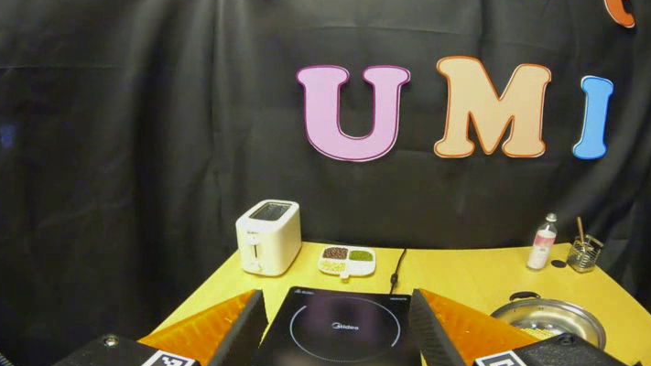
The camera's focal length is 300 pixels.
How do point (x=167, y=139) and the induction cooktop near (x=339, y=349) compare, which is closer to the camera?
The induction cooktop near (x=339, y=349).
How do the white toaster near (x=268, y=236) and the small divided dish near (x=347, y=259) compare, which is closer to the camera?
The white toaster.
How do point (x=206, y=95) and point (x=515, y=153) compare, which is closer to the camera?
Point (x=515, y=153).
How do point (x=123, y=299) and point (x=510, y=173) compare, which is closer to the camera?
Point (x=123, y=299).
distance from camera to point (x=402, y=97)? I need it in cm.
~72.2 cm.
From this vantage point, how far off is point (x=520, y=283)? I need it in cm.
~59.9 cm.
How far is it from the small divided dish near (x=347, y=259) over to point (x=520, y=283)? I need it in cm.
~48.0 cm.
